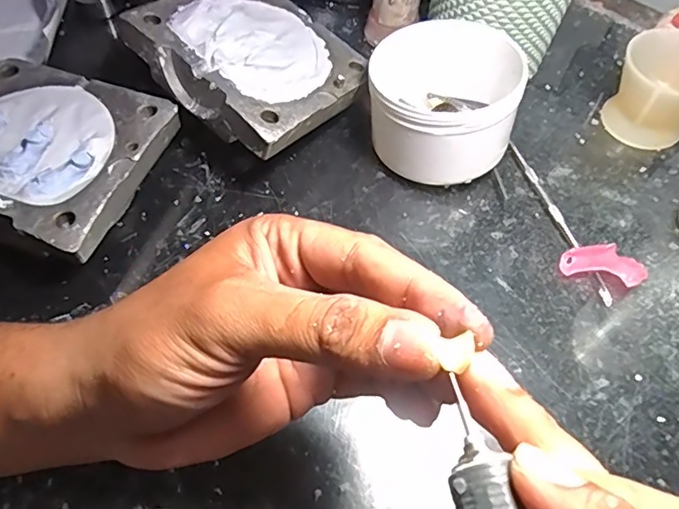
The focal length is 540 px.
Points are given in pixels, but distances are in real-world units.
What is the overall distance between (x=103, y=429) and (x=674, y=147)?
398 millimetres

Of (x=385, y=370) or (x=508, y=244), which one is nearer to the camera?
(x=385, y=370)

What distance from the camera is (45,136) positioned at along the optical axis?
31.2 centimetres

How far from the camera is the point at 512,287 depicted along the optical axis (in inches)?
12.62

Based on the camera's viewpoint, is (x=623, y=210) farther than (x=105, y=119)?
Yes

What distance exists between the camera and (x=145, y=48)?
321 mm

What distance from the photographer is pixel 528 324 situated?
30.8 centimetres

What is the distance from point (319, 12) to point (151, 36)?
0.591 feet

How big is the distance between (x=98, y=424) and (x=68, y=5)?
37.8 centimetres

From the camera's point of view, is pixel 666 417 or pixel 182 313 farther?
pixel 666 417

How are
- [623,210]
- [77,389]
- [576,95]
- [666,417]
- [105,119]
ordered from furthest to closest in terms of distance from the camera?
[576,95], [623,210], [105,119], [666,417], [77,389]

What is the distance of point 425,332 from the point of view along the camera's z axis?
142 millimetres

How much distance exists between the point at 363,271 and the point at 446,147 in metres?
0.175

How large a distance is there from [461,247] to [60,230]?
22.8 cm

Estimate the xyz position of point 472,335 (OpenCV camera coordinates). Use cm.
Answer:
(3.4, 2.0, 13.9)

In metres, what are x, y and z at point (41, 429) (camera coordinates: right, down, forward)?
(-0.100, 0.058, 0.178)

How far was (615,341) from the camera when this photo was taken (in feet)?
0.999

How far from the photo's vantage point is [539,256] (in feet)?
1.091

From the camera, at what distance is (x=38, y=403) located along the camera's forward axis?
0.573 ft

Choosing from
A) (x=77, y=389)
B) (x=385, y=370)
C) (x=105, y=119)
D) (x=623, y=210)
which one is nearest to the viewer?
(x=385, y=370)

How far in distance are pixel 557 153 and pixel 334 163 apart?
15.5 cm

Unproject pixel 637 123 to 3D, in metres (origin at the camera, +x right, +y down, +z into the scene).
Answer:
(0.209, -0.092, 0.384)

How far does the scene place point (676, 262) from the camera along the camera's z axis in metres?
0.335
